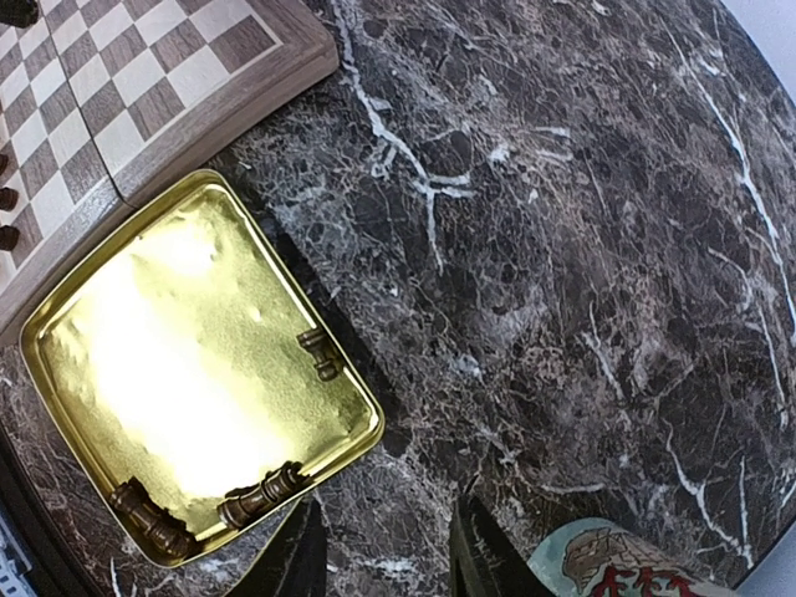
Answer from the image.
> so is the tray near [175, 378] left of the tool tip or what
yes
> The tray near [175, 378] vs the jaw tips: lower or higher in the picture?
Higher.
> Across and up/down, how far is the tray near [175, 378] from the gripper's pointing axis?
Left 0.117 m, down 0.044 m.
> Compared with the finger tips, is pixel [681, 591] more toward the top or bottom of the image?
Bottom.
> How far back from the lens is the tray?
Around 0.213 m.
